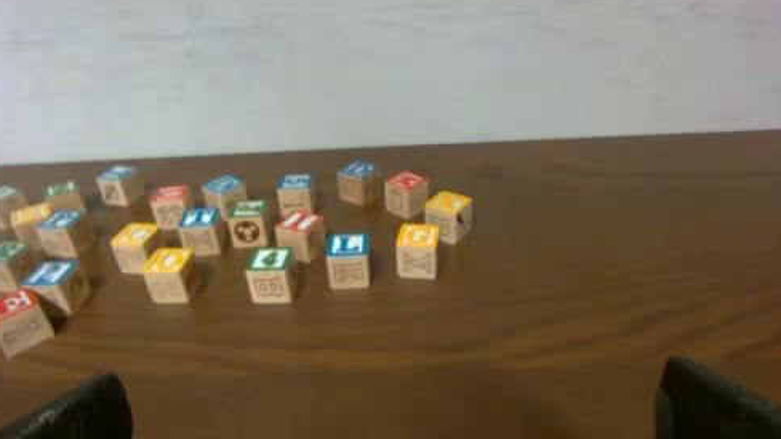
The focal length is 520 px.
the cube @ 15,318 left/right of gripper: Left.
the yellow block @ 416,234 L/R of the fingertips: Right.
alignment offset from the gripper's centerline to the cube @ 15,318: 24.7 cm to the left and 12.8 cm down.
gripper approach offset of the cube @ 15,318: 21.3 cm.
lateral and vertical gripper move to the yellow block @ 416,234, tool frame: 2.5 cm to the right and 10.0 cm down.
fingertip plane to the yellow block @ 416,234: 28.7 cm.
